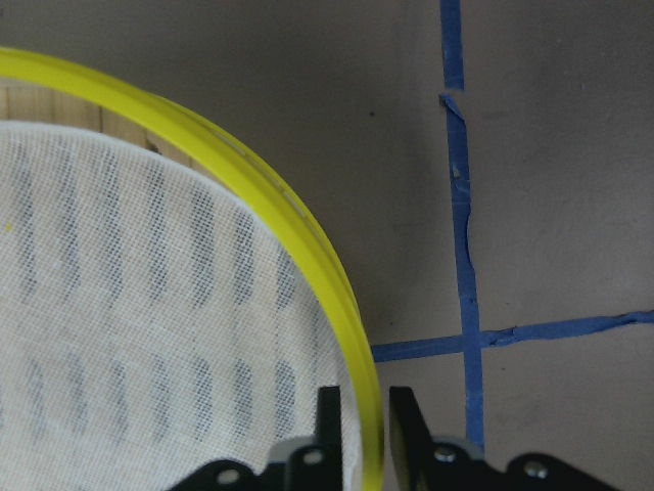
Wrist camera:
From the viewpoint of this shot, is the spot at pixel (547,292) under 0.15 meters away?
Nope
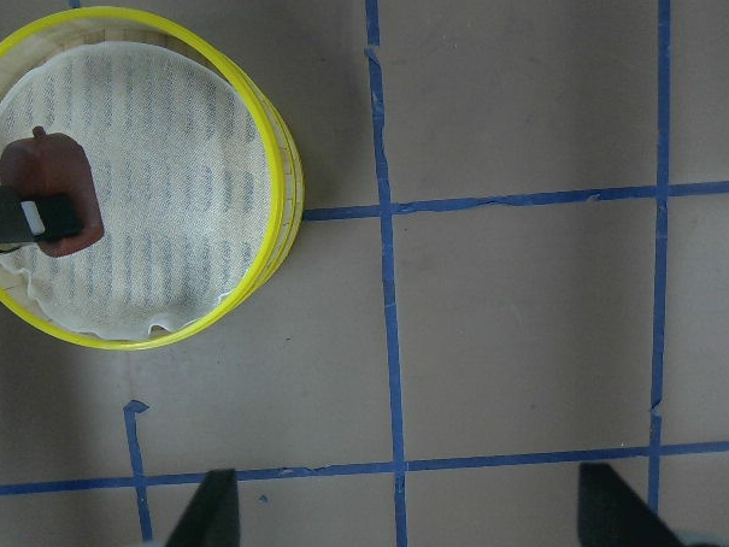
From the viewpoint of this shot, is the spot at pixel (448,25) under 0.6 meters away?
Yep
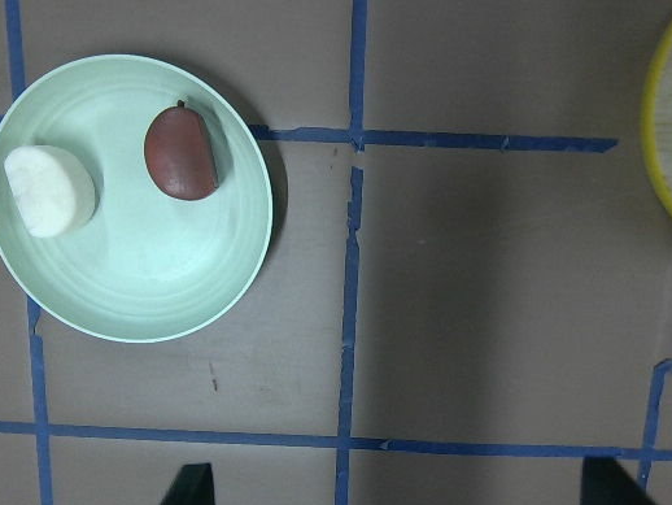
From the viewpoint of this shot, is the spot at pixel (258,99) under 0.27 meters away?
Nope
